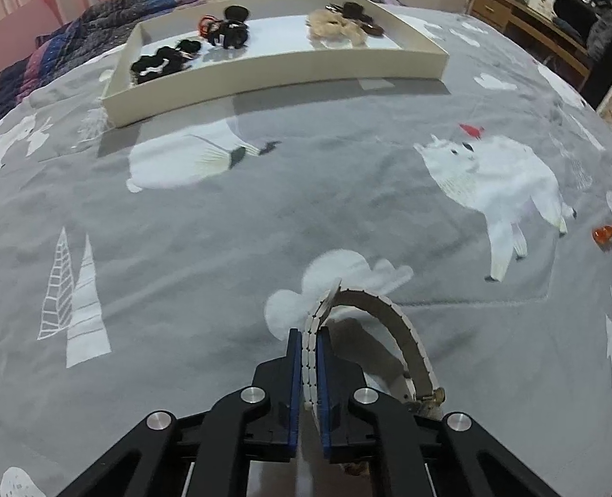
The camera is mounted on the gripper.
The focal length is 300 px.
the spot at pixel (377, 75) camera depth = 9.9 inches
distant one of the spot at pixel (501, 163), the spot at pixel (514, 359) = The spot at pixel (501, 163)
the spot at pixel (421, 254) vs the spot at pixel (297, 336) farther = The spot at pixel (421, 254)
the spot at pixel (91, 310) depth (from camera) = 5.5 inches
